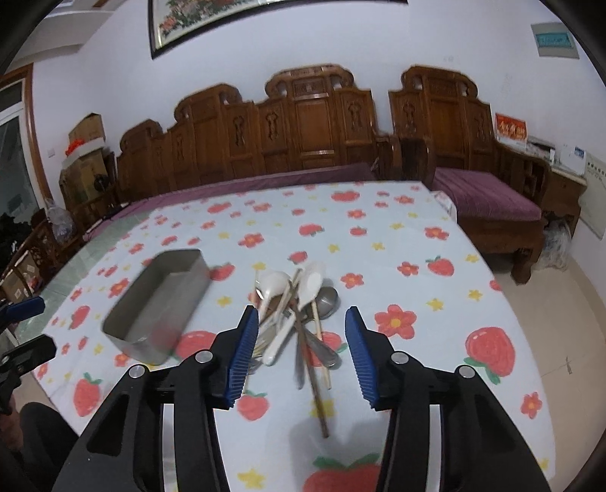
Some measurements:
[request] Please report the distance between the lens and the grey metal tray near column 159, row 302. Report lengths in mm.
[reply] 355
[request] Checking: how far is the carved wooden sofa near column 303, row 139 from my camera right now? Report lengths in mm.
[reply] 1229
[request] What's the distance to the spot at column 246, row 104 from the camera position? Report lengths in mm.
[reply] 1197
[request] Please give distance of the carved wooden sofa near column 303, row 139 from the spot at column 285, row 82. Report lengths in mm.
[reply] 391
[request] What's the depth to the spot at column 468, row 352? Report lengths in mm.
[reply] 207
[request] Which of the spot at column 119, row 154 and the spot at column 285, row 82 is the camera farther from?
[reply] spot at column 119, row 154
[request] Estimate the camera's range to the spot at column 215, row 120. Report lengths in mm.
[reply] 1259
